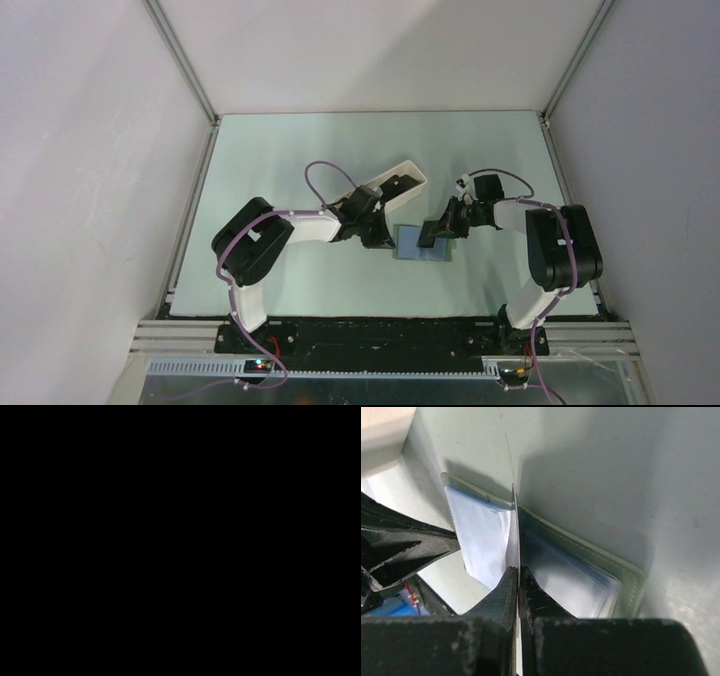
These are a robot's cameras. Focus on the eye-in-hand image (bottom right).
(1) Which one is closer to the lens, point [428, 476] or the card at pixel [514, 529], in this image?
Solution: I'd say the card at pixel [514, 529].
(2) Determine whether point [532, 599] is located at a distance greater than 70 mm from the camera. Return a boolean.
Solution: True
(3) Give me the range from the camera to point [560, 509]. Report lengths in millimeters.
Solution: Maybe 126 mm.
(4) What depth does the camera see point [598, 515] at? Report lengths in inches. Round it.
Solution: I'd estimate 4 in.
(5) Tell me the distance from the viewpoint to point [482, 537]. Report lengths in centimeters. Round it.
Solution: It's 18 cm away.
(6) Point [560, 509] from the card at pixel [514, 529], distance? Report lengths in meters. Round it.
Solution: I'd say 0.04 m.
